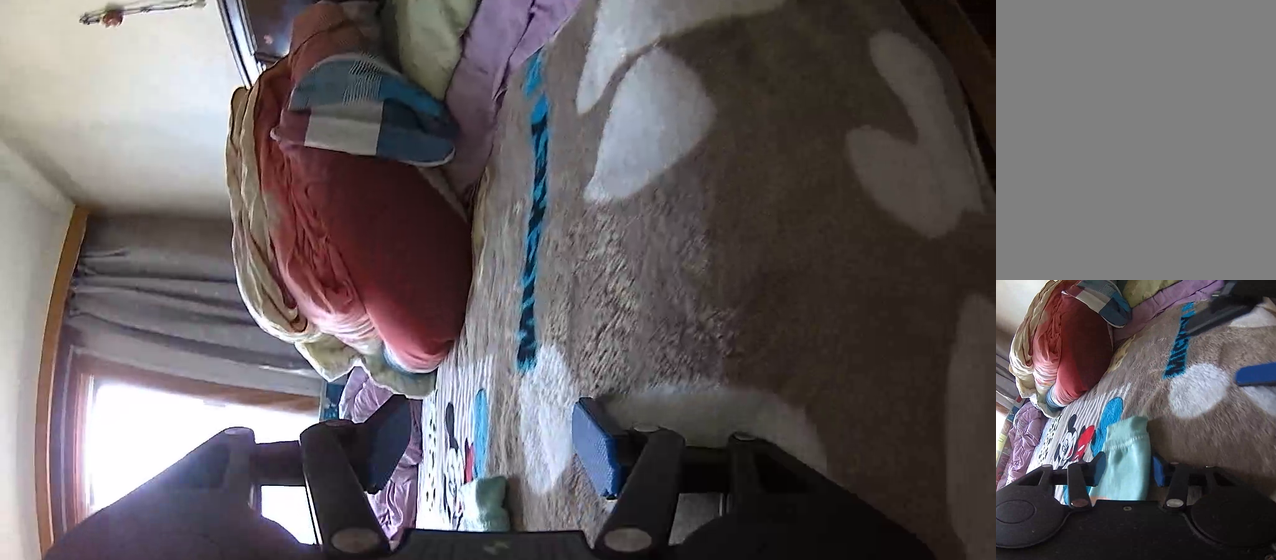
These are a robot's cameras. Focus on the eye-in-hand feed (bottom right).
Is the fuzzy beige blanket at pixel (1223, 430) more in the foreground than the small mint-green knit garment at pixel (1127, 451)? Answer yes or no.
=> yes
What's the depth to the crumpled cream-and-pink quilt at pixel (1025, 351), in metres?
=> 0.434 metres
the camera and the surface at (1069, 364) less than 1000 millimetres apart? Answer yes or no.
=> yes
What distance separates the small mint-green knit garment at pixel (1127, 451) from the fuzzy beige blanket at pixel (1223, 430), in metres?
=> 0.097 metres
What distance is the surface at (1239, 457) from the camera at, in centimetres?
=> 9.1 centimetres
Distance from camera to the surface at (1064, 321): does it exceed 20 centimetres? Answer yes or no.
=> yes
